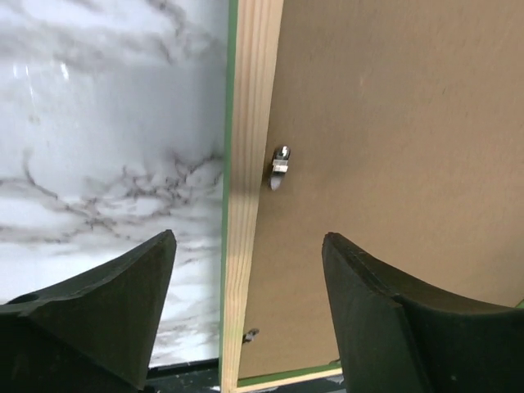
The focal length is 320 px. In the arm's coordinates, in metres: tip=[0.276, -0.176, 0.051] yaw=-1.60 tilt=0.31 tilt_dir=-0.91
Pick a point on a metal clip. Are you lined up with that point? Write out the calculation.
Metal clip: at (281, 157)
Spot straight below the gripper: (243, 215)
Offset right in the image ≈ 0.021 m
Offset up in the image ≈ 0.027 m
Image right, in the arm's axes = (cos(yaw), sin(yaw)) = (cos(-1.60), sin(-1.60)) = (-0.029, -1.000)
Image up, in the arm's axes = (-sin(yaw), cos(yaw)) = (1.000, -0.029)
Move = offset right * image right + offset up * image up = 0.021 * (-0.029, -1.000) + 0.027 * (1.000, -0.029) = (0.026, -0.022) m
New position = tip + move = (0.276, -0.176) + (0.026, -0.022) = (0.302, -0.198) m
Distance to move = sqrt(0.026^2 + (-0.022)^2) = 0.034 m
Lined up (within 0.02 m)? 0.034 >= 0.02, so no
